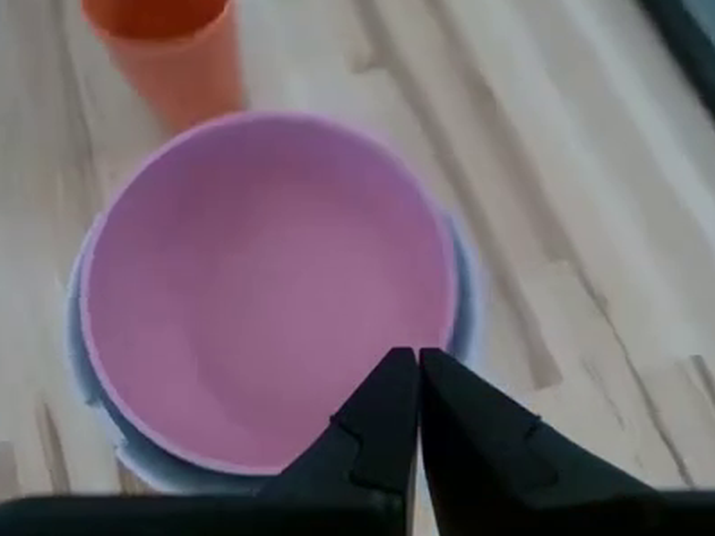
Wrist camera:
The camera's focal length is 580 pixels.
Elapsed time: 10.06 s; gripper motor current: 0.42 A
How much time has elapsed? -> 10.06 s
Quick one: depth of the pale pink bowl located at (264, 285) (centimeters)? Number only. -> 29.1
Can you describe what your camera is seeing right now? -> I'm looking down at a pink bowl sitting on top of a pale blue dish on a light wooden surface. An orange cup stands just behind the bowl, near the top edge of the view. My dark gripper fingers reach in from the bottom, over the near edge of the dishes.
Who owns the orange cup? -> I can't tell who owns it from the photo.
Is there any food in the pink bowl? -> No, the pink bowl is empty.
